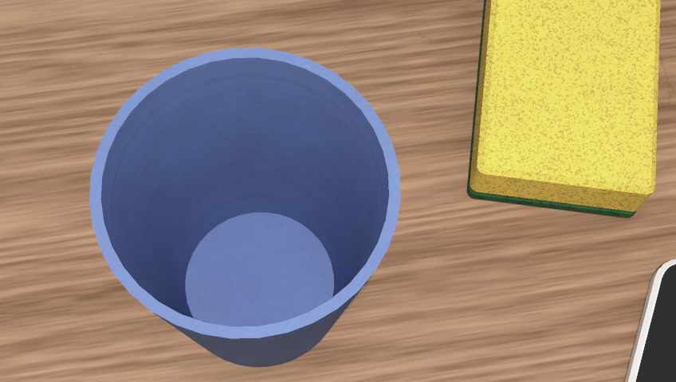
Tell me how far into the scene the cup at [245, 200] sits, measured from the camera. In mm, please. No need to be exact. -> 375 millimetres
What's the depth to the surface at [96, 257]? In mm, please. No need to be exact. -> 381 millimetres
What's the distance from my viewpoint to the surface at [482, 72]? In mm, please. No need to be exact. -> 389 millimetres
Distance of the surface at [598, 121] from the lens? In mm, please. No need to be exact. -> 374 millimetres
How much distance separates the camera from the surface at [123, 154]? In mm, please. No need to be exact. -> 300 millimetres
